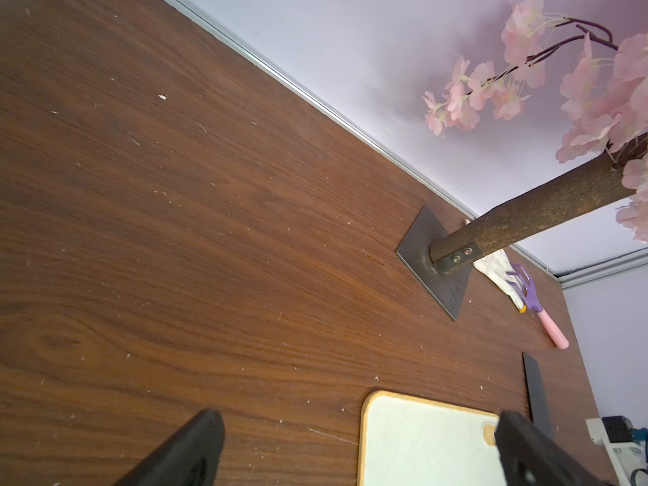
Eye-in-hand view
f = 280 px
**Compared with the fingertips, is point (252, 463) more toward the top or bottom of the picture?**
bottom

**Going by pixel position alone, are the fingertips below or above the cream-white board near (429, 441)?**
above

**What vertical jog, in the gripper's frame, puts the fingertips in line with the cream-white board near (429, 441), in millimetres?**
down by 234

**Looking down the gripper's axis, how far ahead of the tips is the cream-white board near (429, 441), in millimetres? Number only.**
130

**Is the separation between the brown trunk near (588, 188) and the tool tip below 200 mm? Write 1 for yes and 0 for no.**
0

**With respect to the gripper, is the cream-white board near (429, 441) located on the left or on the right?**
right

